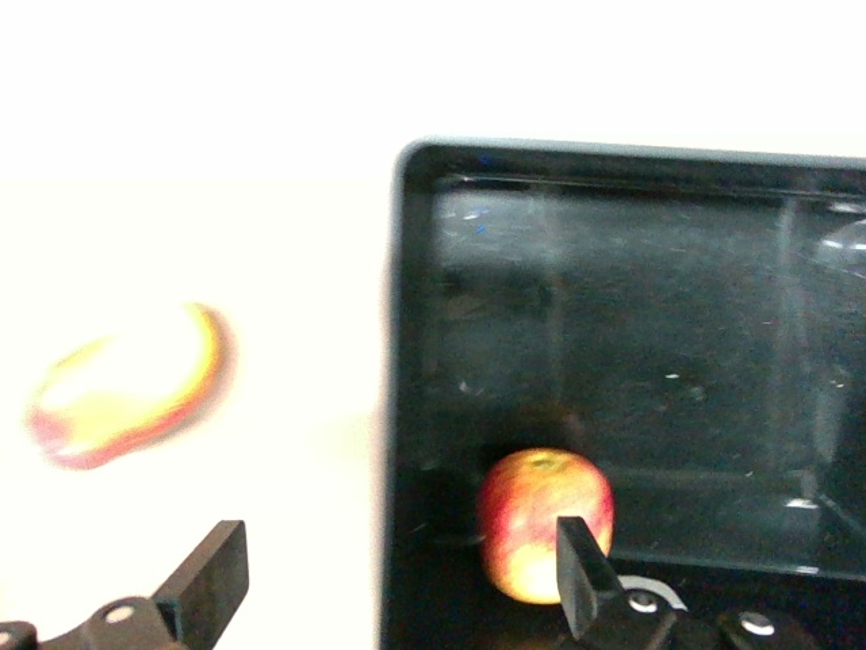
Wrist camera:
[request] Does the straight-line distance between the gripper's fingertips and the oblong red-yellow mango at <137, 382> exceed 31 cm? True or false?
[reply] False.
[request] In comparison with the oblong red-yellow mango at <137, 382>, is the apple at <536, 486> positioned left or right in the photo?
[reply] Right.
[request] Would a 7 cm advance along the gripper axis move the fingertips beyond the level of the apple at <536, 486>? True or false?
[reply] False.
